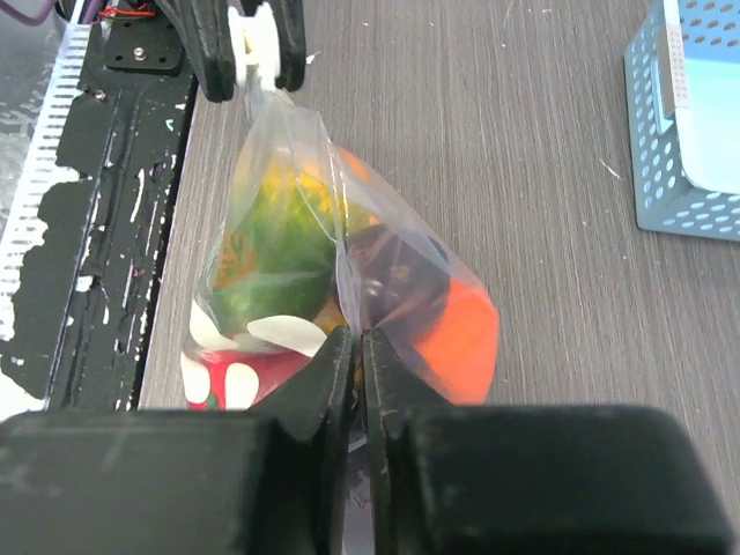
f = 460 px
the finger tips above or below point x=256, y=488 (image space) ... above
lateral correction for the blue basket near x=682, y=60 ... right
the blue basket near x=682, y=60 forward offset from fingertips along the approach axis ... 25.5 cm
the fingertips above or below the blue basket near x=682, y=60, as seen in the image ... below
